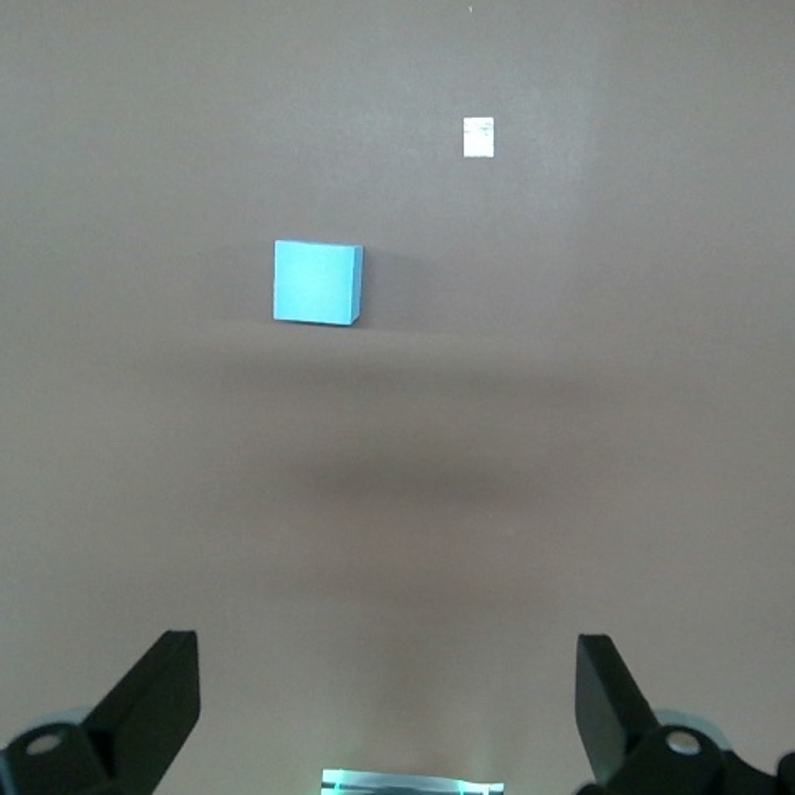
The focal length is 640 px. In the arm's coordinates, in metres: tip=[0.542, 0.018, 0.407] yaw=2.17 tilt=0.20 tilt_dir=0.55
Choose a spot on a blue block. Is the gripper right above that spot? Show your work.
Blue block: at (317, 274)
Spot straight below the gripper: (422, 340)
Error right in the picture ≈ -0.079 m
Error up in the picture ≈ 0.066 m
Picture right, in the arm's axes = (cos(yaw), sin(yaw)) = (cos(2.17), sin(2.17)) = (-0.564, 0.826)
Picture up, in the arm's axes = (-sin(yaw), cos(yaw)) = (-0.826, -0.564)
Move = error right × picture right + error up × picture up = -0.079 × (-0.564, 0.826) + 0.066 × (-0.826, -0.564) = (-0.010, -0.102) m
Target = tip + move = (0.542, 0.018) + (-0.010, -0.102) = (0.532, -0.084) m
Length of the move = √((-0.010)² + (-0.102)²) = 0.102 m
Lined up (within 0.02 m)? 0.102 ≥ 0.02, so no
